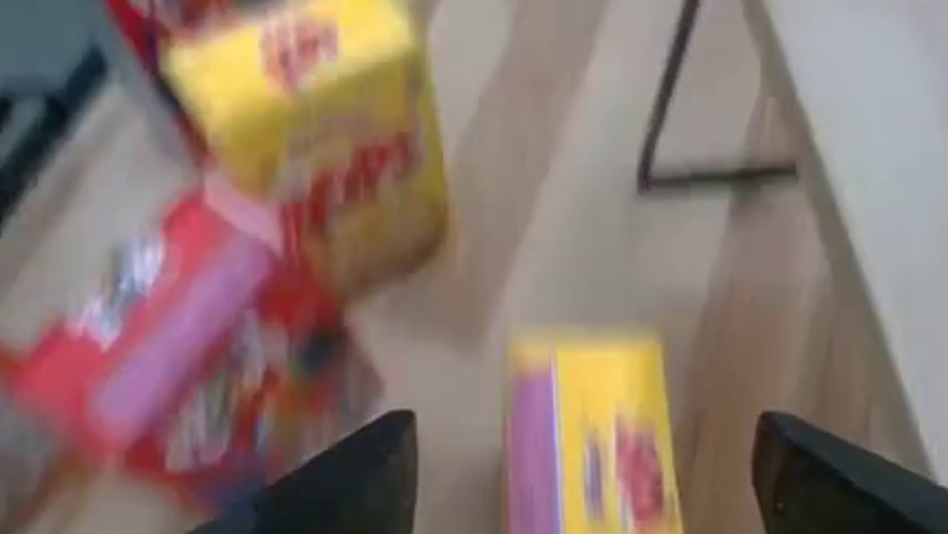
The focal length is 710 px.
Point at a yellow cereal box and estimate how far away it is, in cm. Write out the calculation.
Position in the image: (605, 497)
Edges: (508, 499), (678, 496)
Span in the image = sqrt((678 - 508)**2 + (499 - 496)**2) = 170 px
Physical span ~ 4.0 cm
Depth = focal length * physical span / span in the image = 710 * 4.0 / 170 = 16.7 cm
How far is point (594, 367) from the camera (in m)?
0.181
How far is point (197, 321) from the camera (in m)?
0.174
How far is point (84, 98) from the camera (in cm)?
35.5
